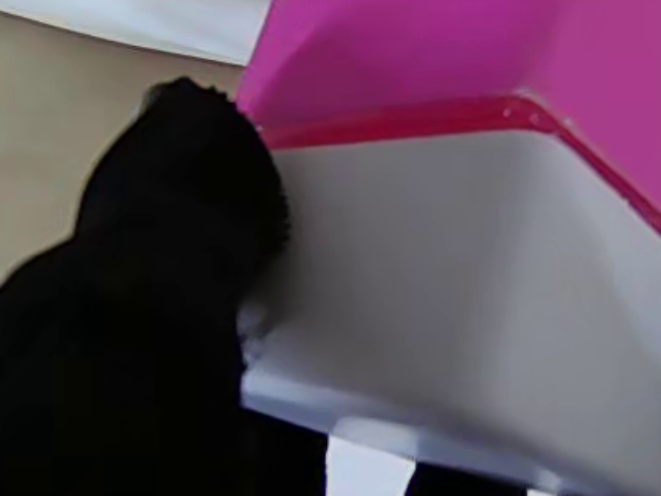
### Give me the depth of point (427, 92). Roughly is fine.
10 cm

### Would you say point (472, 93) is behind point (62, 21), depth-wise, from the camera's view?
No

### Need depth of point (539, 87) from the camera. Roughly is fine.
10 cm

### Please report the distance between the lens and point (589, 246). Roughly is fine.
10 cm

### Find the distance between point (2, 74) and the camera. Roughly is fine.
68 cm

